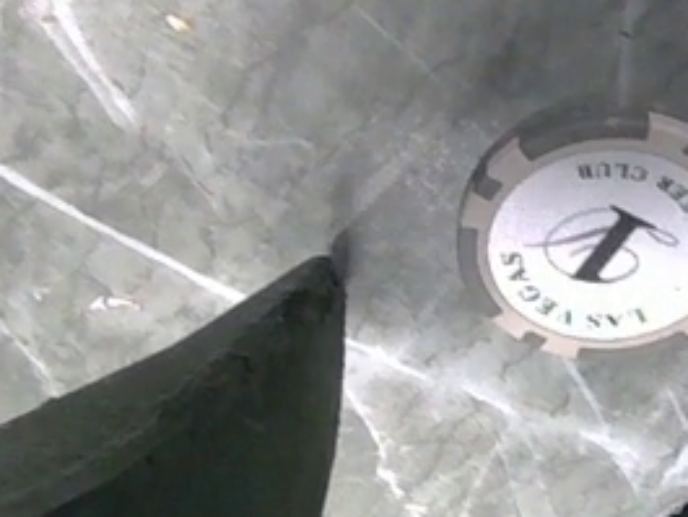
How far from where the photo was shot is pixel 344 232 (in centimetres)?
15.2

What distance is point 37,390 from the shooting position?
0.18 metres

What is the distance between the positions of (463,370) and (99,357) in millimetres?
51

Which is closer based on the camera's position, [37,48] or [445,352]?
[37,48]

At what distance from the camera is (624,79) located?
131 millimetres

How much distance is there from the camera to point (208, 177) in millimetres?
149

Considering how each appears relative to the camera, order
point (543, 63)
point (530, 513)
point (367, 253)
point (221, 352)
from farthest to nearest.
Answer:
point (530, 513)
point (367, 253)
point (543, 63)
point (221, 352)

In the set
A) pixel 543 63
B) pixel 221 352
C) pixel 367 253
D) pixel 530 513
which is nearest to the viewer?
pixel 221 352

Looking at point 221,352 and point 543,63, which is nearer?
point 221,352

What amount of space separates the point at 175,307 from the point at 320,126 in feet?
0.12

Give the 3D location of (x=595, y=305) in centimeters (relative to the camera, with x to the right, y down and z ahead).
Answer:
(3.4, 0.7, 15.1)

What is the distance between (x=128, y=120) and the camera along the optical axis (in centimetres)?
14.5

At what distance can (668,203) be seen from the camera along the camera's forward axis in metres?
0.14

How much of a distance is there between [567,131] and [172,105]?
4.8cm

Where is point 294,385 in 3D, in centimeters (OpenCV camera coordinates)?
(-0.5, 1.3, 12.5)

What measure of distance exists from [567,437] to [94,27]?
0.09 metres

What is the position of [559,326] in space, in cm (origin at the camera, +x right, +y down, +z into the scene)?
(3.0, 0.9, 15.4)

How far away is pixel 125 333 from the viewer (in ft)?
0.55

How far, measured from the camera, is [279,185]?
0.15 meters

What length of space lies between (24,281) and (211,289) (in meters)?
0.03

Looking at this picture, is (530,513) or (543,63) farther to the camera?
(530,513)

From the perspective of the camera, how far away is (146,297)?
16.3cm
